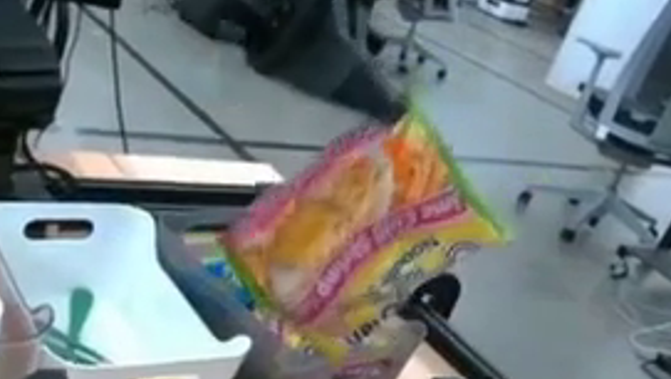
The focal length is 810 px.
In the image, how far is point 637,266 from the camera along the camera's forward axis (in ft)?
12.190

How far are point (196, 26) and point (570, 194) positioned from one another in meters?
4.126

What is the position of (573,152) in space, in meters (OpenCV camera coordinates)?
(1.316, -0.195, 4.997)

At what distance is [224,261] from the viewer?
0.592 meters

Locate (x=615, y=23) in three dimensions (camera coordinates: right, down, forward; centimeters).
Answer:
(158.3, -94.8, 522.6)

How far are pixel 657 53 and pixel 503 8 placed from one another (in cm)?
246.8

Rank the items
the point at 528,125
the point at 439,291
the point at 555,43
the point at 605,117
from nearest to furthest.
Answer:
the point at 439,291 → the point at 605,117 → the point at 528,125 → the point at 555,43

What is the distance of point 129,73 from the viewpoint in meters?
4.032

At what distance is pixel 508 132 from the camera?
506.5 cm

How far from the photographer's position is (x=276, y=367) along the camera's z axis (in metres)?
0.536

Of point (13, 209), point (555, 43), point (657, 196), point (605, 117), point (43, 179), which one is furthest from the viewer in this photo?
point (555, 43)

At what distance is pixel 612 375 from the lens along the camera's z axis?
2.864m

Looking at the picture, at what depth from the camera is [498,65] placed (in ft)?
19.603

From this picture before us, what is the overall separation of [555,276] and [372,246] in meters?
3.098

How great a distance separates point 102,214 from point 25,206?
65 millimetres

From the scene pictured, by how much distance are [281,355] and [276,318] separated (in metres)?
0.025

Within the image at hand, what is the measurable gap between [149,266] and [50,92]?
0.169 m

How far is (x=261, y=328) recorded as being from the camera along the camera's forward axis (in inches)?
21.18

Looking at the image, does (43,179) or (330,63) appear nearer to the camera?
(330,63)

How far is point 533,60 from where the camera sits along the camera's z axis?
19.234ft

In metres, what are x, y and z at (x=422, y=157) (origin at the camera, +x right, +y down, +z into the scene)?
(0.046, -0.017, 0.481)

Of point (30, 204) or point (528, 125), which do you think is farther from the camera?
point (528, 125)
